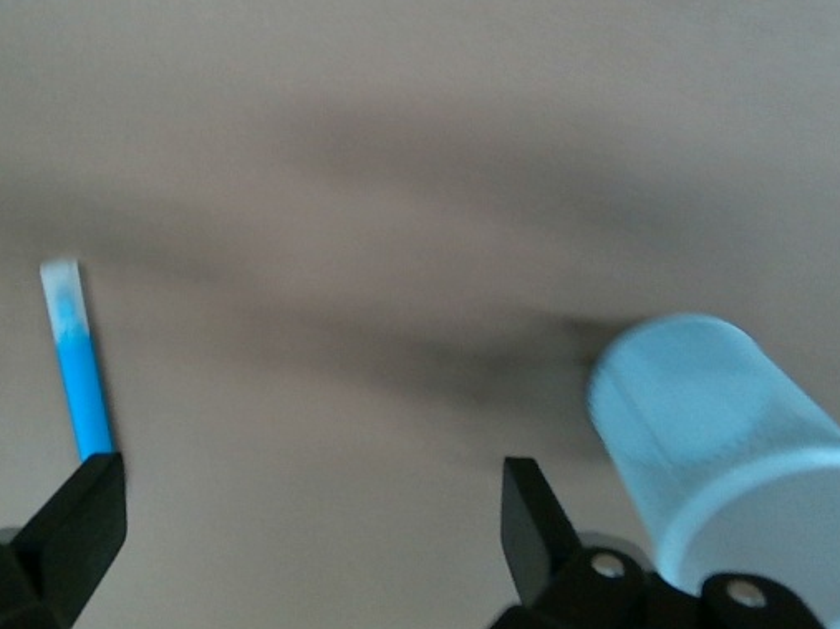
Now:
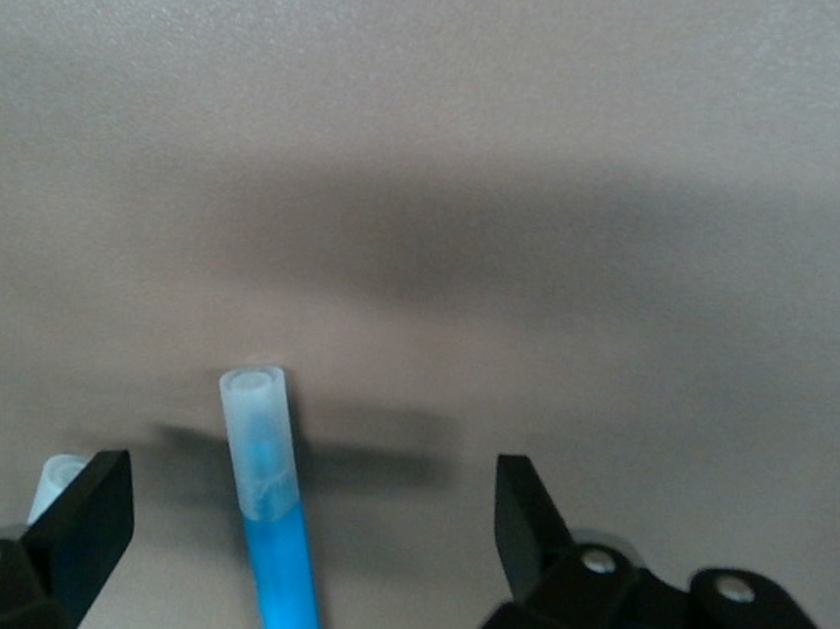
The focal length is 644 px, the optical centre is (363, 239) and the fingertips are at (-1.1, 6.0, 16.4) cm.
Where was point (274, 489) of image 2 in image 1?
[71, 327]
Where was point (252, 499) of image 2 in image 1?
[59, 332]
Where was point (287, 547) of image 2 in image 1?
[81, 359]
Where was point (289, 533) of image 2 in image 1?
[82, 350]
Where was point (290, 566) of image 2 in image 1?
[84, 372]
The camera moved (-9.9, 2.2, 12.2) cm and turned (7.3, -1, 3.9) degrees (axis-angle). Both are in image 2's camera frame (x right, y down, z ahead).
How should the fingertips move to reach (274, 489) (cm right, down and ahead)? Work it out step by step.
Match in image 1: (71, 327)
Lens distortion: small
Without the rotation = (71, 327) rotated by (-7.3, 1, -3.9) degrees = (86, 431)
Shift in x = 86 - 274 = -188 px
Pixels from centre = 86 - 363 = -277 px
Depth = (focal length * move right - pixels from centre * move ahead) / shift = (644 * (-9.9) - (-277) * 12.2) / (-188) = (-6375.6 - (-3379.4)) / (-188) = -2996.2 / (-188) = 15.9 cm
Right of the camera = (x - centre x) * depth / focal length = (274 - 363) * 15.9 / 644 = -2.2 cm
Down from the camera = (y - centre y) * depth / focal length = (489 - 239) * 15.9 / 644 = 6.2 cm
Offset = (right, down, depth) - fingertips = (-2.2, 6.2, 15.9) - (-1.1, 6.0, 16.4) = (-1.1, 0.2, -0.5) cm
Between the fingers? yes
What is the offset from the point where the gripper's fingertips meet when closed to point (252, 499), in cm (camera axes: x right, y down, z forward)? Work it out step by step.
Match in image 1: (59, 332)
Lens distortion: small
Without the rotation = (59, 332) rotated by (-7.3, 1, -3.9) degrees = (74, 437)
Shift in x = 74 - 252 = -178 px
Pixels from centre = 74 - 363 = -289 px
Depth = (focal length * move right - pixels from centre * move ahead) / shift = (644 * (-9.9) - (-289) * 12.2) / (-178) = (-6375.6 - (-3525.8)) / (-178) = -2849.8 / (-178) = 16.0 cm
Right of the camera = (x - centre x) * depth / focal length = (252 - 363) * 16.0 / 644 = -2.8 cm
Down from the camera = (y - centre y) * depth / focal length = (499 - 239) * 16.0 / 644 = 6.5 cm
Offset = (right, down, depth) - fingertips = (-2.8, 6.5, 16.0) - (-1.1, 6.0, 16.4) = (-1.7, 0.5, -0.4) cm
Between the fingers? yes
